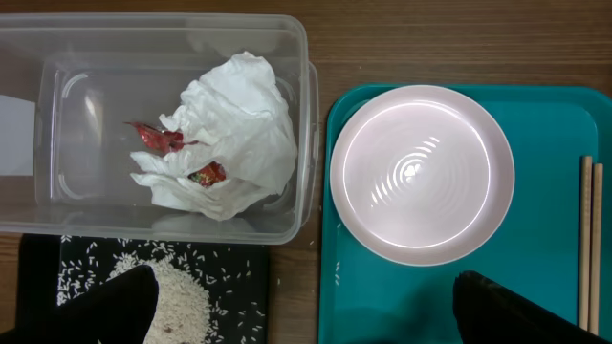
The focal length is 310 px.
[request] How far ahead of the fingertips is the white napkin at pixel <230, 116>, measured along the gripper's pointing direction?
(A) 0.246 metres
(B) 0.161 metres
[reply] A
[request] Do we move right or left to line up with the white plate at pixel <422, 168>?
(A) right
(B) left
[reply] A
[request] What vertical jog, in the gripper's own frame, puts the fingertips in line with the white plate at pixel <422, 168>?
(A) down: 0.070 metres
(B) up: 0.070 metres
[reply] A
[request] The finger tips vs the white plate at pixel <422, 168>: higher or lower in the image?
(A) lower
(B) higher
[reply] A
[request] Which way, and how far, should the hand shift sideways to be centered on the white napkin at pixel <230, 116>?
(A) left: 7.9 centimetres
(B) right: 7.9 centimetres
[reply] A
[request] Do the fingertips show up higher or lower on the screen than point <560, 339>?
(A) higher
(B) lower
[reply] A
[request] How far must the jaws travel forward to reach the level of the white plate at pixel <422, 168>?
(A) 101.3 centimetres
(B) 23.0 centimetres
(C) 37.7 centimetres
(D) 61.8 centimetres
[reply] B
